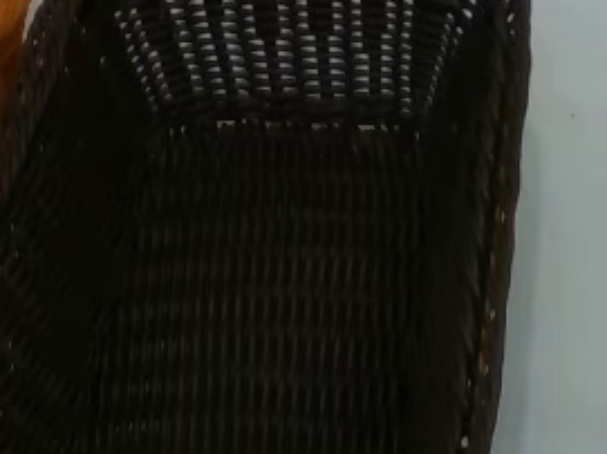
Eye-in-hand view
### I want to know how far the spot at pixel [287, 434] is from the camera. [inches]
That's 21.4 inches.

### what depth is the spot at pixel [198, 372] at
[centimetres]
Estimated at 56.9 centimetres.

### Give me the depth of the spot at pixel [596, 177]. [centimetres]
It's 61.9 centimetres away.

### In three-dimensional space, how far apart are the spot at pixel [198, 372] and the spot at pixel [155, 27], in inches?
Just about 6.5 inches.

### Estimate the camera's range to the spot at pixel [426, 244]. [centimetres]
Approximately 59.9 centimetres.

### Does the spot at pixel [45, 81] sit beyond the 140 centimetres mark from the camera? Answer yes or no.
no

